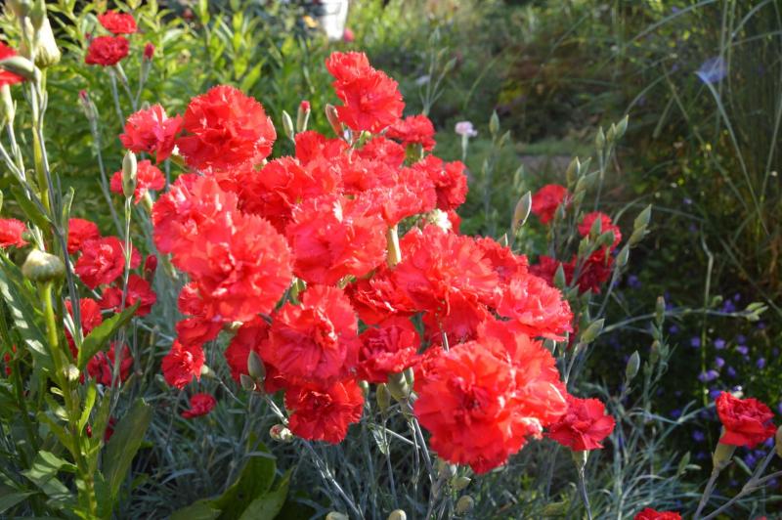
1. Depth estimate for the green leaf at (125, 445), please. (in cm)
58.7 cm
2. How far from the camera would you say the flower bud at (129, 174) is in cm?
58.5 cm
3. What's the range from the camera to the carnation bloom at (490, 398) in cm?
44.5 cm
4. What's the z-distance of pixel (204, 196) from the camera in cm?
48.8 cm
